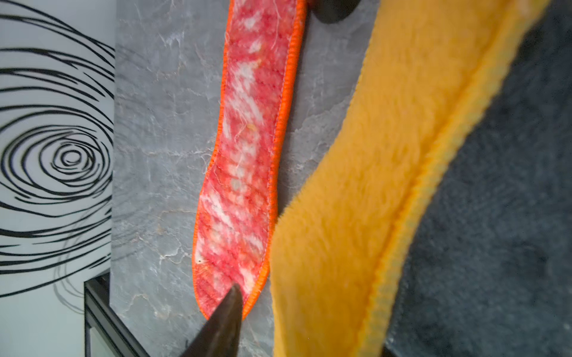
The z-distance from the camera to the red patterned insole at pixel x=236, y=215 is 142 millimetres.
